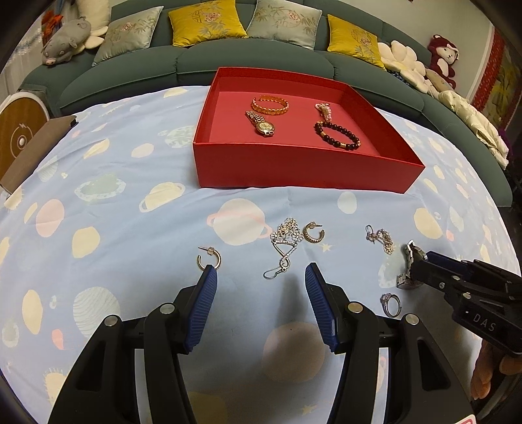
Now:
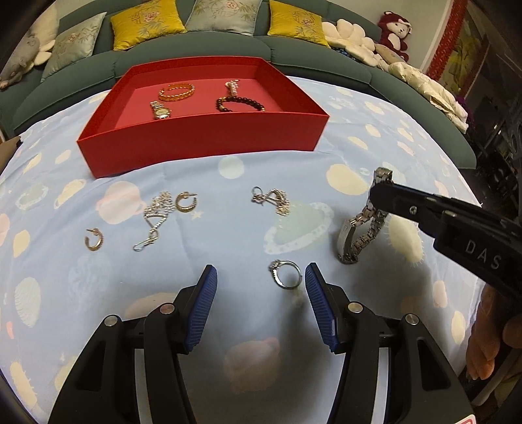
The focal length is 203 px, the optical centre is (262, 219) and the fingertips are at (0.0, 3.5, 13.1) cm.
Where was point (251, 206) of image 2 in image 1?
[366, 243]
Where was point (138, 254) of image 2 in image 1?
[269, 282]
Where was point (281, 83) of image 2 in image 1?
[372, 117]
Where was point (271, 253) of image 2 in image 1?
[382, 287]
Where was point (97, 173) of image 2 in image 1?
[204, 182]
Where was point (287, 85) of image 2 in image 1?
[380, 122]
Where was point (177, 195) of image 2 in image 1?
[305, 225]
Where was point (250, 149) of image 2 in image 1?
[358, 186]
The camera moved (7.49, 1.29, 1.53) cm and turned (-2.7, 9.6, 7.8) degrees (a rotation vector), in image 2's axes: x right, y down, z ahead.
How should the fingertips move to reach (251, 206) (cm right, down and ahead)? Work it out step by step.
In image 1: (366, 243)
Lens distortion: too large to triangulate
Depth by eye ≈ 16.1 cm
Right of the camera = (x - centre x) · depth / focal length = (251 - 262) · 16.1 / 203 = -0.9 cm
Down from the camera = (y - centre y) · depth / focal length = (206 - 219) · 16.1 / 203 = -1.0 cm
From the fingertips = (right, down, depth) - fingertips = (-0.9, -1.0, 16.1) - (0.0, 3.5, 13.1) = (-0.9, -4.5, 3.0) cm
Is that point where the fingertips would close? no
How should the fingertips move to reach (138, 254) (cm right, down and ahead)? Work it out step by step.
In image 1: (269, 282)
Lens distortion: too large to triangulate
Depth by eye ≈ 12.1 cm
Right of the camera ≈ -8.6 cm
Down from the camera ≈ 2.5 cm
From the fingertips = (right, down, depth) - fingertips = (-8.6, 2.5, 12.1) - (0.0, 3.5, 13.1) = (-8.6, -1.0, -1.0) cm
Is that point where the fingertips would close? no
